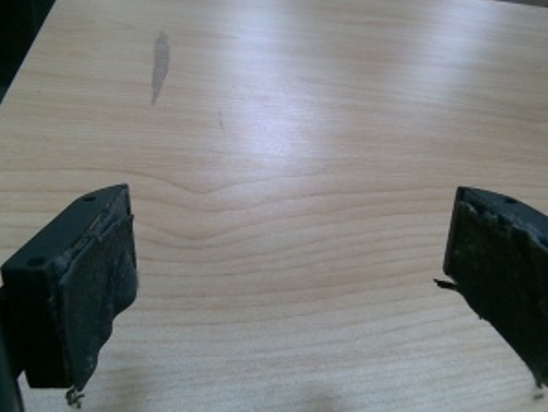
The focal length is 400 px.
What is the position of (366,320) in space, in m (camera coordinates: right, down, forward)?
(0.032, 0.039, 0.140)

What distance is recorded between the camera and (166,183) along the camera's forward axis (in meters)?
0.166

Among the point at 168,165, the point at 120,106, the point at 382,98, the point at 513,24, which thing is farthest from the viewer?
the point at 513,24

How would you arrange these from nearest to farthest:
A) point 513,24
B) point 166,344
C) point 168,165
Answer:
1. point 166,344
2. point 168,165
3. point 513,24

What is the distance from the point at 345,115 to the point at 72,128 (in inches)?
5.78

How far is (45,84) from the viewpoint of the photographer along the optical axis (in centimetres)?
19.6

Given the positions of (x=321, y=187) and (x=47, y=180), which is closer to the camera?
(x=47, y=180)

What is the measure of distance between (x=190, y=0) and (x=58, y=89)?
0.161 metres

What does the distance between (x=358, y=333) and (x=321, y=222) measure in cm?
4.9

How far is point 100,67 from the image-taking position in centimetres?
21.6

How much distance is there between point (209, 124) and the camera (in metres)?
0.201

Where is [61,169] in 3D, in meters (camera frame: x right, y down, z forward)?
(-0.087, -0.015, 0.158)

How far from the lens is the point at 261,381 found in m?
0.118

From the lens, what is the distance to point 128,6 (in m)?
0.279

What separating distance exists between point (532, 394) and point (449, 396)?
0.098 ft

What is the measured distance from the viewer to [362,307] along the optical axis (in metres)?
0.144

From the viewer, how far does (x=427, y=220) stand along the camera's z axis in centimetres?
18.4

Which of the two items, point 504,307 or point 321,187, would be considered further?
point 321,187

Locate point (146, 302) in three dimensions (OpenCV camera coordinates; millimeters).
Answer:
(-41, 31, 127)

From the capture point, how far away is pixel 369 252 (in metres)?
0.163

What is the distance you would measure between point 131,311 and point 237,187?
0.070 meters

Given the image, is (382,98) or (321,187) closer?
(321,187)

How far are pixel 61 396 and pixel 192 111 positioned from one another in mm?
143
